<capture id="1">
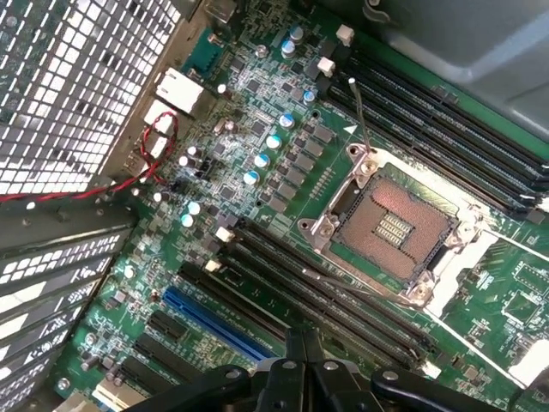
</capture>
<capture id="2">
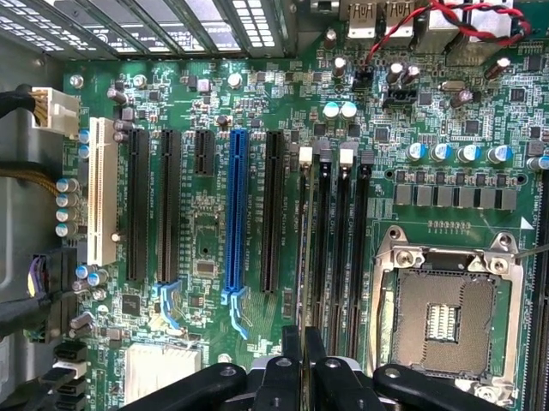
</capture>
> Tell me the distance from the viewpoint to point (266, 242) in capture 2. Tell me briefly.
Somewhere near 190 mm.
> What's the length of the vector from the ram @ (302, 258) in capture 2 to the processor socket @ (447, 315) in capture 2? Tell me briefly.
Roughly 85 mm.
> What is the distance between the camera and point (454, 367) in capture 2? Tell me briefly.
About 183 mm.
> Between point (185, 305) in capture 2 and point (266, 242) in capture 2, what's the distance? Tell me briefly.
Approximately 66 mm.
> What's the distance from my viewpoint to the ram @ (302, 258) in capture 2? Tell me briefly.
Looks like 192 mm.
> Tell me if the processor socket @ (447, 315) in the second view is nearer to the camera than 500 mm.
Yes.
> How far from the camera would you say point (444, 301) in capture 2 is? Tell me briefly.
182 mm from the camera.
